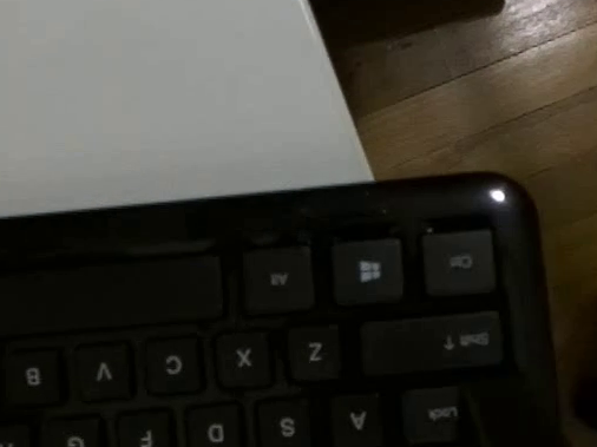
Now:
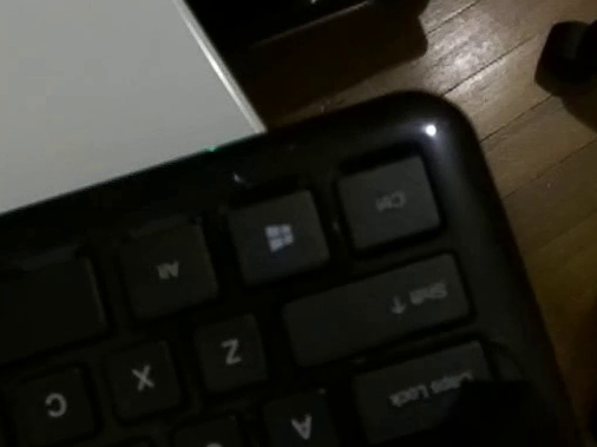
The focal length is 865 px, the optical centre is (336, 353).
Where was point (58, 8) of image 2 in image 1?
[224, 38]
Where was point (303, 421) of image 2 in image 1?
[359, 416]
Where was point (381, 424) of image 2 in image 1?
[418, 430]
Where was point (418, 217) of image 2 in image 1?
[479, 280]
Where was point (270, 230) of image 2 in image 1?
[363, 264]
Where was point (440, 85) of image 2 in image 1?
[508, 47]
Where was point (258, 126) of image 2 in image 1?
[369, 174]
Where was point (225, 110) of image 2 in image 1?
[343, 150]
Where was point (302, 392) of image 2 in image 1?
[363, 393]
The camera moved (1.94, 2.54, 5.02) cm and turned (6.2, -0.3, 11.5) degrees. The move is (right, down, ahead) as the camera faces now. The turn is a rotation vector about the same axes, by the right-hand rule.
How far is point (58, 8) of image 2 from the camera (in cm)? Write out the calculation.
In image 1: (224, 38)
Lens distortion: small
Without the rotation = (224, 38) rotated by (-6.2, 0.3, -11.5) degrees = (183, 167)
Shift in y = 167 - 8 = 159 px
Pixels from centre = 167 - 353 = -186 px
Depth = (focal length * move down - pixels from centre * move ahead) / shift = (865 * 2.54 - (-186) * 5.02) / 159 = (2197.1 - (-933.72)) / 159 = 3130.82 / 159 = 19.7 cm
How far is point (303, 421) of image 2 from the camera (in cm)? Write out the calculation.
In image 1: (359, 416)
Lens distortion: small
Without the rotation = (359, 416) rotated by (-6.2, 0.3, -11.5) degrees = (386, 504)
Shift in x = 386 - 303 = 83 px
Pixels from centre = 386 - 336 = 50 px
Depth = (focal length * move right - pixels from centre * move ahead) / shift = (865 * 1.94 - 50 * 5.02) / 83 = (1678.1 - 251) / 83 = 1427.1 / 83 = 17.2 cm
